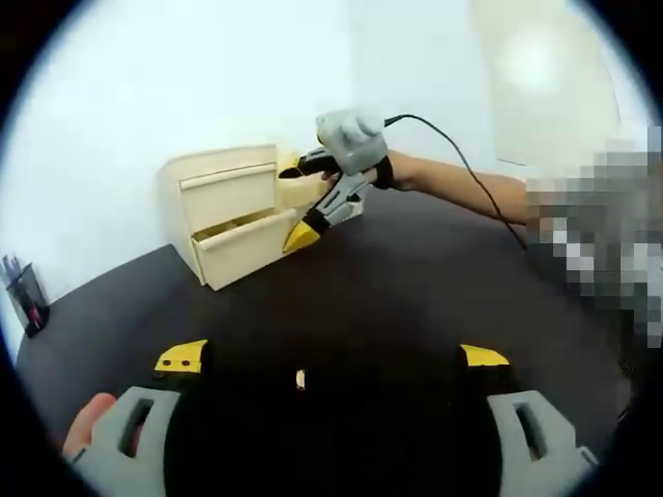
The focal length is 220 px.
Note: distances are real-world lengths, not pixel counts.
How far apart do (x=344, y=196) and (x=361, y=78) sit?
0.746 m

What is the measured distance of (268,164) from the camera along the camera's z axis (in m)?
0.253

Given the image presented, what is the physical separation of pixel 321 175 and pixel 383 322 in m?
0.257

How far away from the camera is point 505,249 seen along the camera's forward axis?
0.902 feet

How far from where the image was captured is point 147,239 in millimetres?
312

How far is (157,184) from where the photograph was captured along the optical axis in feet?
0.934

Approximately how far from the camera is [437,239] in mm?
319

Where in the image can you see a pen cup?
(25, 295)

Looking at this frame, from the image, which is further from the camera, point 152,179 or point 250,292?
point 152,179

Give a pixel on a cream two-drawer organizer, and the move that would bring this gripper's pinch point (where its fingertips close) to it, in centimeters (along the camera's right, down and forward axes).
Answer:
[236,212], offset (-11.5, -9.3, 11.5)

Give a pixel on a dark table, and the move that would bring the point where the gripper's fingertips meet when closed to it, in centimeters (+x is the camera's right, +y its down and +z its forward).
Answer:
(394, 290), offset (5.9, -1.0, 8.2)

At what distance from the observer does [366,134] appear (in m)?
0.203

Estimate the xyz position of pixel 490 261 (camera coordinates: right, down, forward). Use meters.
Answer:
(0.210, 0.017, 0.244)

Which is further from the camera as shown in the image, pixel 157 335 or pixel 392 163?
pixel 392 163

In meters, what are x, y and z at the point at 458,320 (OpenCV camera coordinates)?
(0.103, 0.060, 0.158)

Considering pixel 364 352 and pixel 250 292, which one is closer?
pixel 364 352

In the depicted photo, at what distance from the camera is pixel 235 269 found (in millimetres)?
230

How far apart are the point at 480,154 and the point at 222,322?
787 millimetres

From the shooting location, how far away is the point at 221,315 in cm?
17.6

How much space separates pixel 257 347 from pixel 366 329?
0.276 ft
